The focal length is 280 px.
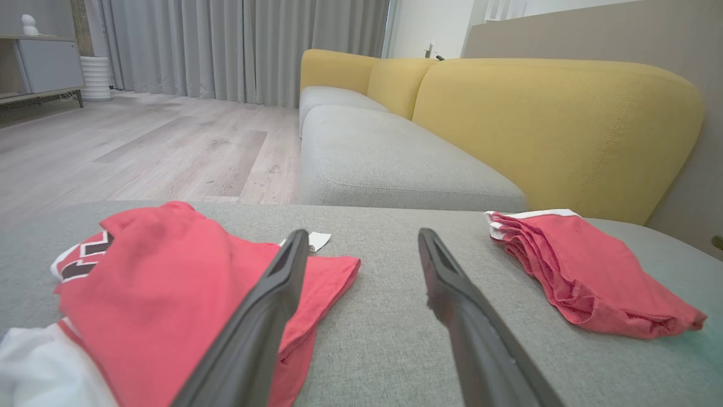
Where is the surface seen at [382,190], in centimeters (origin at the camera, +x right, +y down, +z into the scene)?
(4.4, -5.5, 59.1)

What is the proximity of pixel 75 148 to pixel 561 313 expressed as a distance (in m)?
2.019

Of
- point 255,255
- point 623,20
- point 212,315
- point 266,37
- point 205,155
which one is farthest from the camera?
point 266,37

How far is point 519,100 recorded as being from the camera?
0.817 meters

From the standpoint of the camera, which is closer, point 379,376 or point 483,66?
point 379,376

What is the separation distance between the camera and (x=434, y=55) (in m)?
1.984

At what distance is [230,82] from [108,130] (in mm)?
1722

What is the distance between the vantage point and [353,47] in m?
3.160

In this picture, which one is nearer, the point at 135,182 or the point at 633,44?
the point at 633,44

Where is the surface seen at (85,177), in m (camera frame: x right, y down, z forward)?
(-1.152, -0.162, 1.101)

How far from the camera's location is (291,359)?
0.160 m

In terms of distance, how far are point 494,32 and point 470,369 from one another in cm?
177.5

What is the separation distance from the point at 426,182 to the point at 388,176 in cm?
8.7

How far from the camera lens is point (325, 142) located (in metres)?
0.794

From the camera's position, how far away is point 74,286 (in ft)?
0.463

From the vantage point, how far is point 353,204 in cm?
57.4

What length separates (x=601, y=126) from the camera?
1.950 feet

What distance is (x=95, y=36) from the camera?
248.1 cm

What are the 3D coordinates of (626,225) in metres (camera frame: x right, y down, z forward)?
(0.516, 0.018, 0.519)

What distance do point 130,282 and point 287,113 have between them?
10.035ft

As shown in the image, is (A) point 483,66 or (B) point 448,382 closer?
(B) point 448,382

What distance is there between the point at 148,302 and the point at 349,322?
4.91 inches

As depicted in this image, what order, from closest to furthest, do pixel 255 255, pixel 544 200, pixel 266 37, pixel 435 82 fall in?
pixel 255 255, pixel 544 200, pixel 435 82, pixel 266 37
